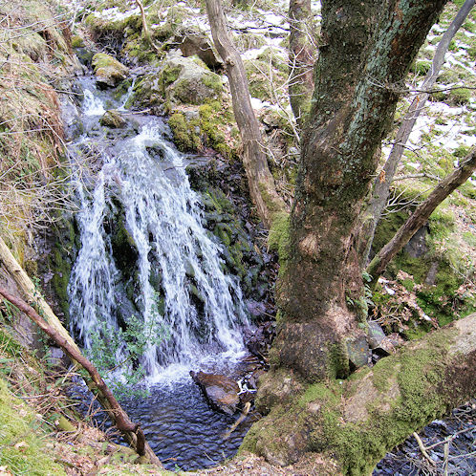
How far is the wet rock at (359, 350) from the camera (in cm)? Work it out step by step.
Opposite edges: (353, 337), (361, 367)
Physical span ≈ 26.8 cm
Apparent span = √((361 − 353)² + (367 − 337)²) = 31 px
Focal length ≈ 350 px
Distance from the camera = focal length × physical span / apparent span = 350 × 26.8 / 31 = 302.6 cm
